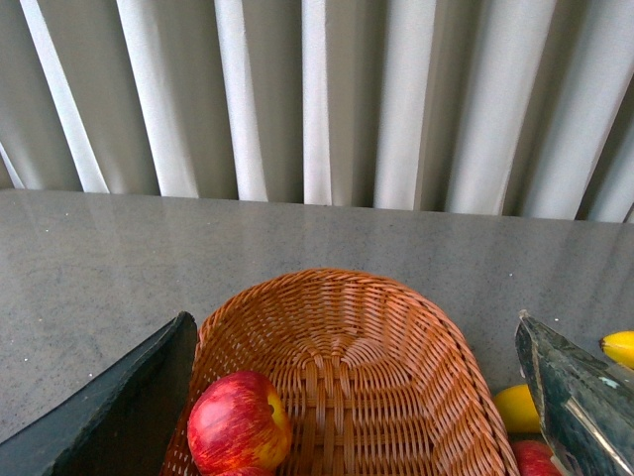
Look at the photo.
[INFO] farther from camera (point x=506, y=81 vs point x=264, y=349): point x=506, y=81
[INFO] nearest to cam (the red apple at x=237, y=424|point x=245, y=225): the red apple at x=237, y=424
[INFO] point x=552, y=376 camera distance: 8.4 cm
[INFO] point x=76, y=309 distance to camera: 47.7 cm
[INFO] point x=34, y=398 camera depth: 37.0 cm
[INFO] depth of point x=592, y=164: 61.1 cm
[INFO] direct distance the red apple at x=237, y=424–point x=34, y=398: 25.1 cm
